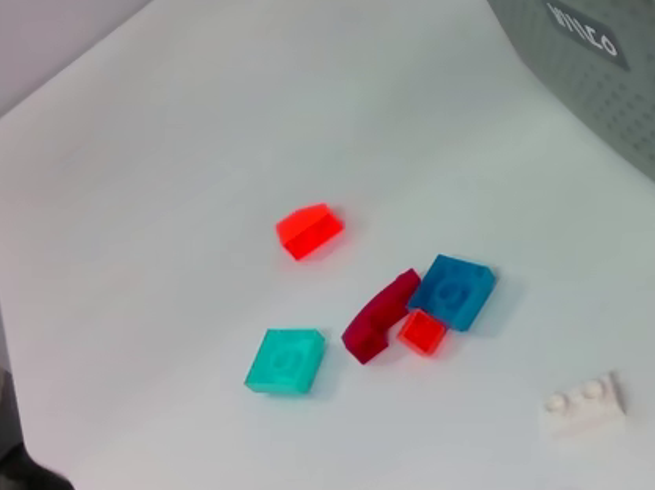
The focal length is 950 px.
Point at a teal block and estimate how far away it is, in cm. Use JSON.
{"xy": [291, 355], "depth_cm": 46.9}
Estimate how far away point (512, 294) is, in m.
0.441
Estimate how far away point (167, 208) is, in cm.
62.0
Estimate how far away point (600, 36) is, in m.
0.354
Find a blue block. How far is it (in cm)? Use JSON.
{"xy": [454, 289], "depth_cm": 44.8}
